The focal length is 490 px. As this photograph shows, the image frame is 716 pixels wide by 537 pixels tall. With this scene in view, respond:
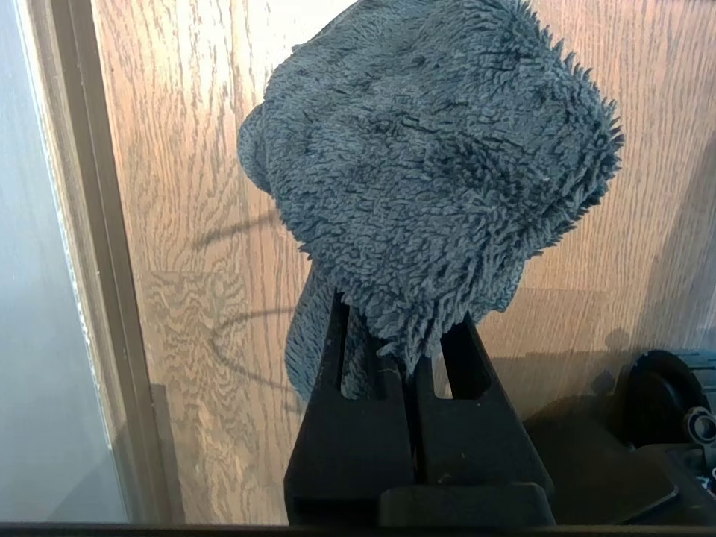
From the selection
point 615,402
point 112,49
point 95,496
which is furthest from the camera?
point 615,402

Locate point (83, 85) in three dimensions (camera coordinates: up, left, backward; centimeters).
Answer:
(15.1, 22.6, -39.7)

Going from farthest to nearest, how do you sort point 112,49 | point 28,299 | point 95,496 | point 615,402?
point 615,402 > point 95,496 > point 112,49 > point 28,299

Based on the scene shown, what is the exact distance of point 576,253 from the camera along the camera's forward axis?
19.80 inches

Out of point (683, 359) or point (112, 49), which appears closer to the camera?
point (112, 49)

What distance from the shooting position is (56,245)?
0.393m

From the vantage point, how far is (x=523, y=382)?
56.5 cm

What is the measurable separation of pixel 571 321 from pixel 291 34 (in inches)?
15.96

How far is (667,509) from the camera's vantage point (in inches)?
13.22

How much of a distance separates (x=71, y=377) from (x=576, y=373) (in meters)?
0.524

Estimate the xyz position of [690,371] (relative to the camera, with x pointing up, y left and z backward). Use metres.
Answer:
(-0.097, -0.312, -0.459)

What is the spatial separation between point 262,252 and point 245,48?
0.623 ft

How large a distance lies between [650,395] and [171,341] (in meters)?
0.508

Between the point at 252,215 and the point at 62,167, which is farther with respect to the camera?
the point at 252,215

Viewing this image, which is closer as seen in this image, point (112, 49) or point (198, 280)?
point (112, 49)

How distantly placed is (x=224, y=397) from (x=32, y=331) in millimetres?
241

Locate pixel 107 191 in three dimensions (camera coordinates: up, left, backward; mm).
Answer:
(71, 231, -443)

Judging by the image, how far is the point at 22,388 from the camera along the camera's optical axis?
36.4cm

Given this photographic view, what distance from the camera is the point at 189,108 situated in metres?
0.438

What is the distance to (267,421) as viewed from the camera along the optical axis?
580 millimetres

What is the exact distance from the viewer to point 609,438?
46.5 cm

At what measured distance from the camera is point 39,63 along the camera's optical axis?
0.352 meters

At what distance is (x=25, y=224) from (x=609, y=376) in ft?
1.955
